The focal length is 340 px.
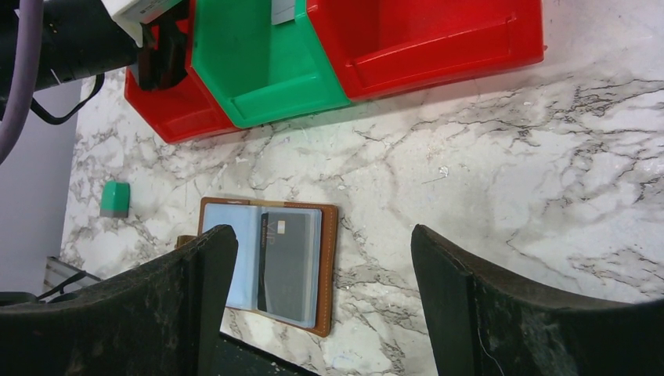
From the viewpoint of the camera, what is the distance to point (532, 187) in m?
0.20

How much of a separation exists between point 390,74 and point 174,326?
18.5 centimetres

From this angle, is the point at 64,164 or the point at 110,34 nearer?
the point at 110,34

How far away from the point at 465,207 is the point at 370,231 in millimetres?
71

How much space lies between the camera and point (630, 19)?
0.582ft

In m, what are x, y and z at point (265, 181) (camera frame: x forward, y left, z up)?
(0.324, 0.065, 0.008)

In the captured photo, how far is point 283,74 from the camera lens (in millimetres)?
324

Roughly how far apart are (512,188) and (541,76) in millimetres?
68

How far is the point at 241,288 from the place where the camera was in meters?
0.31

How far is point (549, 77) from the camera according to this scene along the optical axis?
0.644 ft

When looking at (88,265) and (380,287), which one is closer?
(380,287)

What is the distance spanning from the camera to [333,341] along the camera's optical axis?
0.867 feet

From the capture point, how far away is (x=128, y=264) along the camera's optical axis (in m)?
0.47

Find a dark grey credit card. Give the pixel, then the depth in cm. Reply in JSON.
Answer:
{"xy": [285, 262], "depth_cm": 28.3}

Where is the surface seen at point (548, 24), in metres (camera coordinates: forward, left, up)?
(0.199, -0.127, 0.098)

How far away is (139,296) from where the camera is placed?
0.255 ft

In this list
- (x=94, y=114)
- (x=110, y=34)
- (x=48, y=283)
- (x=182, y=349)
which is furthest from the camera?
(x=48, y=283)

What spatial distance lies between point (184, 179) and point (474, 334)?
39.0cm
